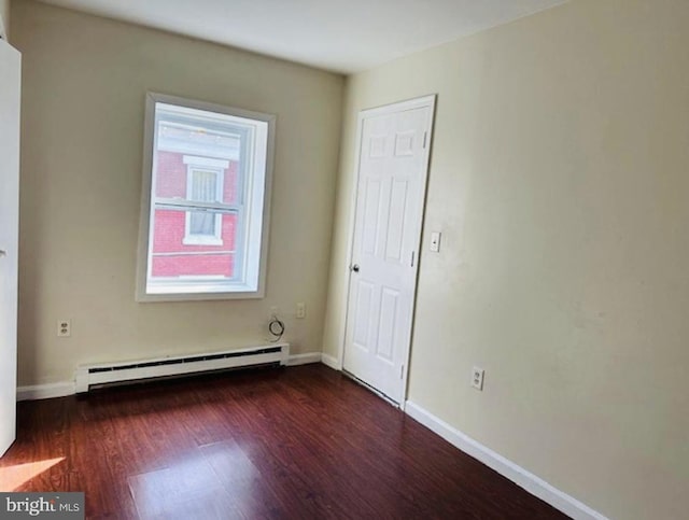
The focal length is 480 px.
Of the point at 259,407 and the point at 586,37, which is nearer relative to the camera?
the point at 586,37

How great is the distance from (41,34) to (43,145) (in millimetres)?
625

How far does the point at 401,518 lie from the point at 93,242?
94.7 inches

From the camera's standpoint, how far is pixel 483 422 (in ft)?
8.67

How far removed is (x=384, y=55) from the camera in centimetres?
325

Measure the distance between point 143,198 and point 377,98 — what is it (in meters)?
1.78

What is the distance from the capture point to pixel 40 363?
116 inches

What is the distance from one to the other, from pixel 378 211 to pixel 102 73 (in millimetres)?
1976

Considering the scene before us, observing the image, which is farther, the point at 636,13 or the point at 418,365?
the point at 418,365

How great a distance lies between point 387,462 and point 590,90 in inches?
81.7

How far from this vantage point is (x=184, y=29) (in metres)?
3.05

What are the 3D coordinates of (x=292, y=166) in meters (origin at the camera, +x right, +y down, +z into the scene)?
(-0.41, -0.73, 3.73)

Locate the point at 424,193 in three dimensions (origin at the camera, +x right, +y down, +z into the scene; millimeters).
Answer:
(510, -424, 3051)

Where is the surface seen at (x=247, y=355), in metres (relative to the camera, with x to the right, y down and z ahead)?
(-0.74, 0.73, 3.63)

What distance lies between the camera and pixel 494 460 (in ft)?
8.37

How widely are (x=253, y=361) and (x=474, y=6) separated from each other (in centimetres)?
275

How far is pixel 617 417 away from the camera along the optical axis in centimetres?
204

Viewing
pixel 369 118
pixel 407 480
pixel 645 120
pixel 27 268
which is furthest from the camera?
pixel 369 118

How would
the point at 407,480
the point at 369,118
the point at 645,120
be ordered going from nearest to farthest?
the point at 645,120
the point at 407,480
the point at 369,118

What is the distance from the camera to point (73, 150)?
291 centimetres

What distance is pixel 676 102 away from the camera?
1.87m

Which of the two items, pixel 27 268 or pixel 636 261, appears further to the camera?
pixel 27 268

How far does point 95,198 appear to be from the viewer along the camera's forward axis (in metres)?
3.01
